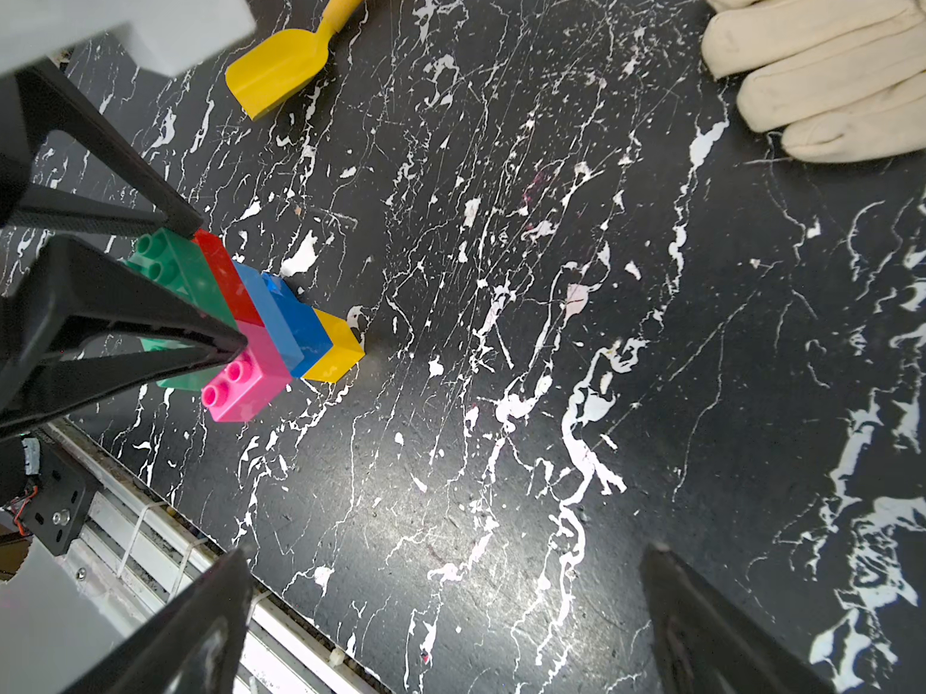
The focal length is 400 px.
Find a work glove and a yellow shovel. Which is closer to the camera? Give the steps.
Work glove: at (884, 76), depth ≈ 19.6 cm
Yellow shovel: at (266, 76), depth ≈ 34.6 cm
Comparison: 19.6 < 34.6
Answer: work glove
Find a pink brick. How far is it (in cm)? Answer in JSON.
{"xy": [254, 378], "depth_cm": 17.5}
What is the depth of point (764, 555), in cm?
19.7
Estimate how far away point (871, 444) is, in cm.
18.9
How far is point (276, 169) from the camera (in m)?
0.354
